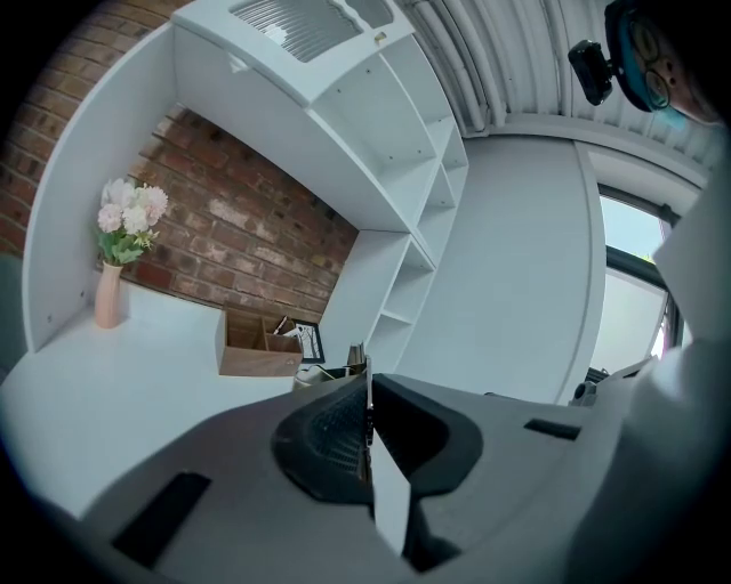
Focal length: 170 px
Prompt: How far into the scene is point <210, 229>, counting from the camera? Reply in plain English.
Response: Seen from the camera, point <210, 229> lies at a depth of 366mm.

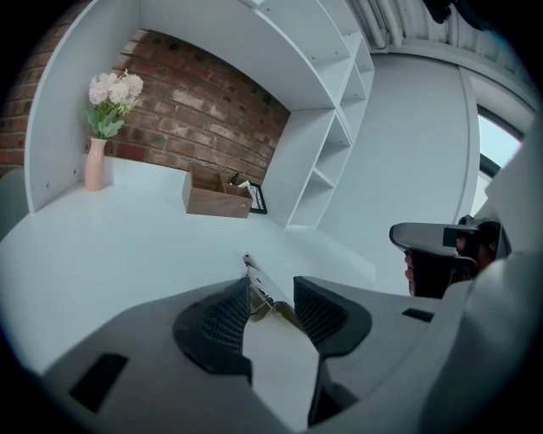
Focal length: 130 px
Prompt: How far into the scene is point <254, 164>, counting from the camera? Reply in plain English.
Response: Seen from the camera, point <254, 164> lies at a depth of 631mm.

